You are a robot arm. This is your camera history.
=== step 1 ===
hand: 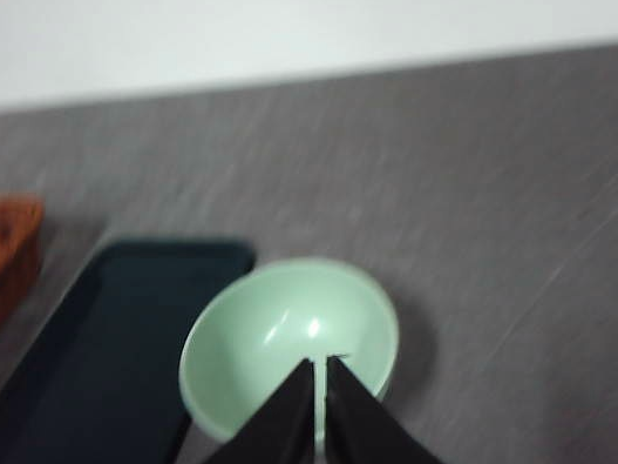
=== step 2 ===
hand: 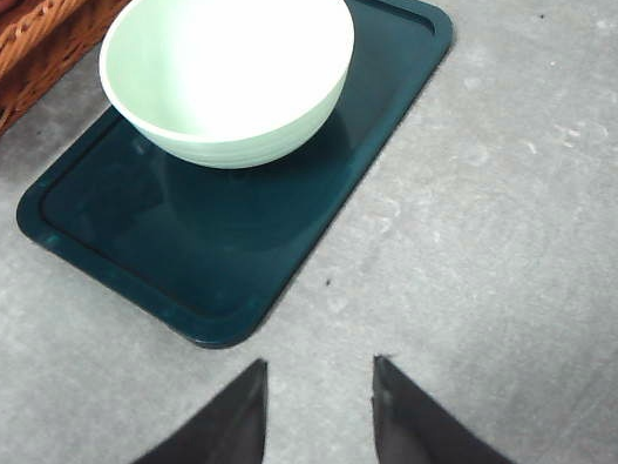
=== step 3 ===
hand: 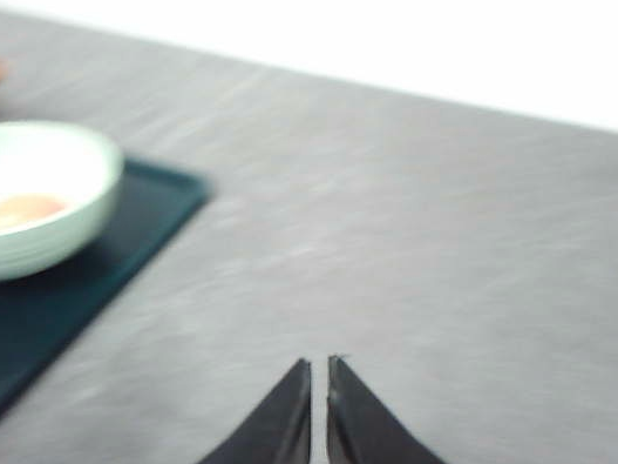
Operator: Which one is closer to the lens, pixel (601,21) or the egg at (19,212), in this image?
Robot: the egg at (19,212)
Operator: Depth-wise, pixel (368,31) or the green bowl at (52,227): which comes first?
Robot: the green bowl at (52,227)
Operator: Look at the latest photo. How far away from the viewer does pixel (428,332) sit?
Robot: ~0.338 m
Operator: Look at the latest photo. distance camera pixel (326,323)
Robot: ~0.336 m
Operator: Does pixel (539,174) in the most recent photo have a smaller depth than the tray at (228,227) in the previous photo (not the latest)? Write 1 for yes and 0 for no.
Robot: 0
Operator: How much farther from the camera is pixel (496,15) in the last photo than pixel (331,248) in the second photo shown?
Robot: 0.329 m
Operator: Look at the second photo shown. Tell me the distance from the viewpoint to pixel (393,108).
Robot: ~0.323 m
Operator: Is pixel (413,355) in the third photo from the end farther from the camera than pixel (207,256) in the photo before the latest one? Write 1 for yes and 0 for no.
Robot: 1
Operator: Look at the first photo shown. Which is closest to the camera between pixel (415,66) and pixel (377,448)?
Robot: pixel (377,448)
